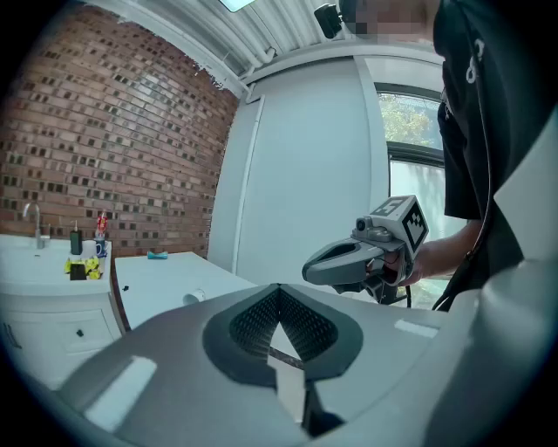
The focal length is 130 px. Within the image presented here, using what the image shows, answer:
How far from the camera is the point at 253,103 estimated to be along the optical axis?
3.614ft

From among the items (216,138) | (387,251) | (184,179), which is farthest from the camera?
(216,138)

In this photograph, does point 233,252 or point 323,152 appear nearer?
point 323,152

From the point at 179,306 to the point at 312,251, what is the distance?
726 millimetres

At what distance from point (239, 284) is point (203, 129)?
1.309 m

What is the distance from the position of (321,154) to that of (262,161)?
0.456m

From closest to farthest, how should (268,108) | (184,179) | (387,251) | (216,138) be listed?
(387,251)
(184,179)
(268,108)
(216,138)

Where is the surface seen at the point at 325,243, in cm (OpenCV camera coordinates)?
(27.6, 12.9, 75.6)

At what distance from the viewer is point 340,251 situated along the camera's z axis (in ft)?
0.652

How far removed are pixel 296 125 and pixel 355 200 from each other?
0.720 meters

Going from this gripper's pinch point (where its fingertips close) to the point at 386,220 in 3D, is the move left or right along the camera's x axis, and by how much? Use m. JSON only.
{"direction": "right", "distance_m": 0.144}

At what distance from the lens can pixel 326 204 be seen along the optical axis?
0.766 metres

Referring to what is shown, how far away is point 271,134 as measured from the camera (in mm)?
974

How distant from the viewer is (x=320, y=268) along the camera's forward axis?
0.155 meters

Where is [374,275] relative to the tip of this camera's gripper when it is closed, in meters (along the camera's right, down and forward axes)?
(0.134, 0.027, 0.054)

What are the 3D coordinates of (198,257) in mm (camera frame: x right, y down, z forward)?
(-637, 280, 923)

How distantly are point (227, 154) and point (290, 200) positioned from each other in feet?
2.812

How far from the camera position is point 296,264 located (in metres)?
0.823

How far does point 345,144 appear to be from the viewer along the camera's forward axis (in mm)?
721

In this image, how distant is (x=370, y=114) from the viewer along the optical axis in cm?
59.3

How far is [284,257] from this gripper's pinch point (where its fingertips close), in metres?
0.778

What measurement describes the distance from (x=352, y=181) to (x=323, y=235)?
14.43 inches

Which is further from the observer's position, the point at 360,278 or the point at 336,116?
the point at 336,116

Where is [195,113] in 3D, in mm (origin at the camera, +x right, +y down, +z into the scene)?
(-736, -957, 845)

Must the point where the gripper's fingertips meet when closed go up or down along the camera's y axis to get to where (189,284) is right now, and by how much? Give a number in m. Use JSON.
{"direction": "down", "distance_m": 0.257}

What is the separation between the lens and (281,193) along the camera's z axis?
2.965 feet

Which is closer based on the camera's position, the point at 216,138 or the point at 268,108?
the point at 268,108
